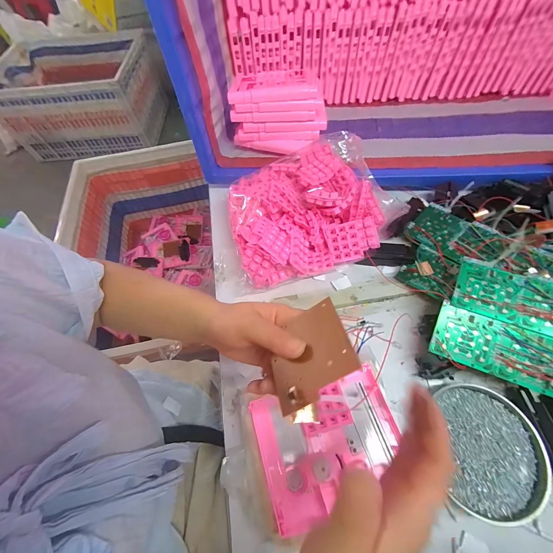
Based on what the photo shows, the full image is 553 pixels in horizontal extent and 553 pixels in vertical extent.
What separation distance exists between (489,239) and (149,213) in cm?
136.8

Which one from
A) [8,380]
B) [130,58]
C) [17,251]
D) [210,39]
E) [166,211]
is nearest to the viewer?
[8,380]

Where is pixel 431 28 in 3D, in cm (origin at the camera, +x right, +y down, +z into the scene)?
(31.1, -49.9, 52.2)

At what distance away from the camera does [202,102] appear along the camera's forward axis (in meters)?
0.444

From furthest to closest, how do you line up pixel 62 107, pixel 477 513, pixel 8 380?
pixel 62 107, pixel 477 513, pixel 8 380

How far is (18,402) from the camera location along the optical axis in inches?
7.04

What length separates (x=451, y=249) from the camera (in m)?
0.408

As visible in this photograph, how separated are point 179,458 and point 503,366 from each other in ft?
1.328

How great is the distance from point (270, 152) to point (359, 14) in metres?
0.317

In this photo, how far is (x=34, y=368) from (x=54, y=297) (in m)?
0.072

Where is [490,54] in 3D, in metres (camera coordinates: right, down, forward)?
(0.450, -0.467, 0.545)

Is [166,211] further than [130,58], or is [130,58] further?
[130,58]

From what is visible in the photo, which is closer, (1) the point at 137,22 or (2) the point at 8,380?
(2) the point at 8,380

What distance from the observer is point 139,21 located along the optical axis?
5.433 feet

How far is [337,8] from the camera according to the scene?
1.685ft

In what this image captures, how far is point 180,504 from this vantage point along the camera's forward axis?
1.101ft

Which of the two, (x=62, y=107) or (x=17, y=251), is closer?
(x=17, y=251)

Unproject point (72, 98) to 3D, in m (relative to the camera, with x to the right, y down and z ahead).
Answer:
(-1.129, -0.987, 1.427)

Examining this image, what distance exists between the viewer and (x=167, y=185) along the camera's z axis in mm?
1195

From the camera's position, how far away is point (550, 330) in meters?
0.311

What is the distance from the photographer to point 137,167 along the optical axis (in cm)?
109.1

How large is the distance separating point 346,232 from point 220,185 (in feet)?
1.001

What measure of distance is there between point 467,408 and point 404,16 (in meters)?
0.706
